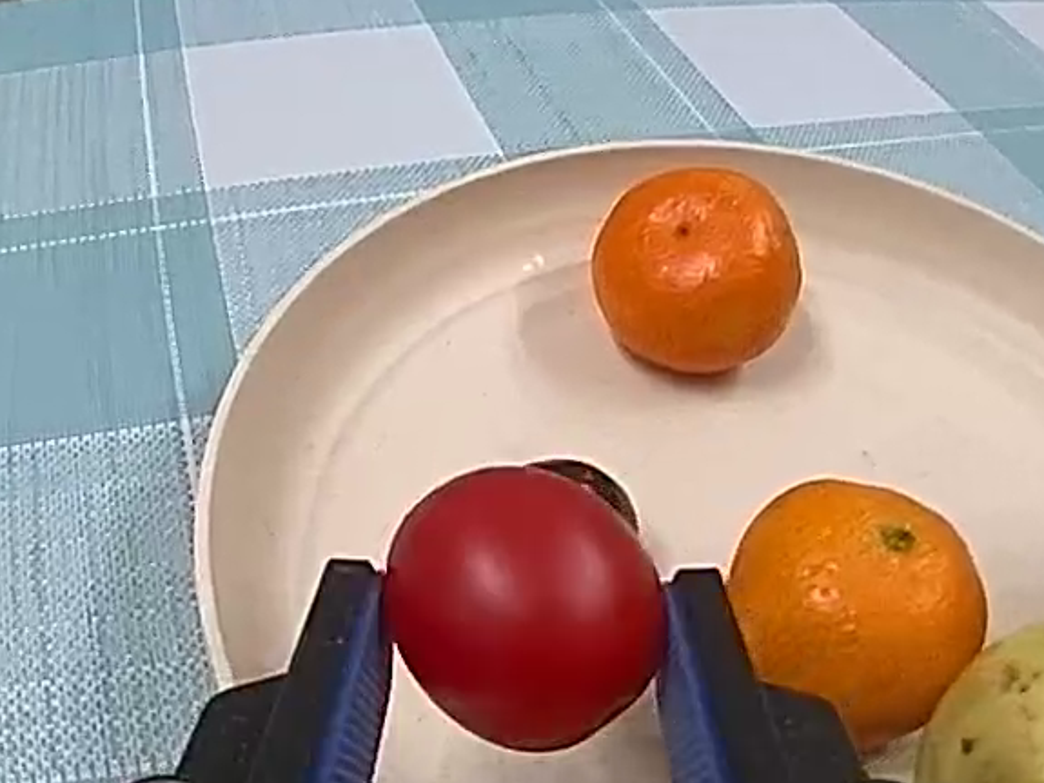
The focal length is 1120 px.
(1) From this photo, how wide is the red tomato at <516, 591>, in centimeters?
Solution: 2.7
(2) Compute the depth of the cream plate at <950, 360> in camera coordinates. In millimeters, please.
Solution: 230
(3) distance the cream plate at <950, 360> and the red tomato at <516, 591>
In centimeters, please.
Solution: 15.6
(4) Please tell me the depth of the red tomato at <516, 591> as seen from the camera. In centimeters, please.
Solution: 10.7
